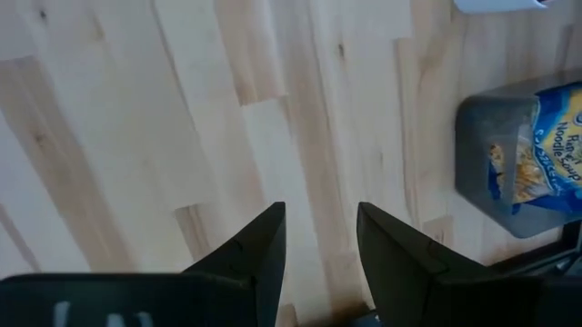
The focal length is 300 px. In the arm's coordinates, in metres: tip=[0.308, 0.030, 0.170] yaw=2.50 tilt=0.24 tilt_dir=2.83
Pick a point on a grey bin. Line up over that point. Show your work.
Grey bin: at (514, 154)
Spot straight below the gripper: (263, 132)
Error right in the image ≈ 0.225 m
Error up in the image ≈ -0.018 m
Image right, in the arm's axes = (cos(yaw), sin(yaw)) = (cos(2.50), sin(2.50)) = (-0.801, 0.598)
Image up, in the arm's axes = (-sin(yaw), cos(yaw)) = (-0.598, -0.801)
Move = error right × image right + error up × image up = 0.225 × (-0.801, 0.598) + (-0.018) × (-0.598, -0.801) = (-0.169, 0.149) m
New position = tip + move = (0.308, 0.030) + (-0.169, 0.149) = (0.139, 0.179) m
Length of the move = √((-0.169)² + 0.149²) = 0.225 m
Lined up already (within 0.02 m)? 0.225 ≥ 0.02, so no
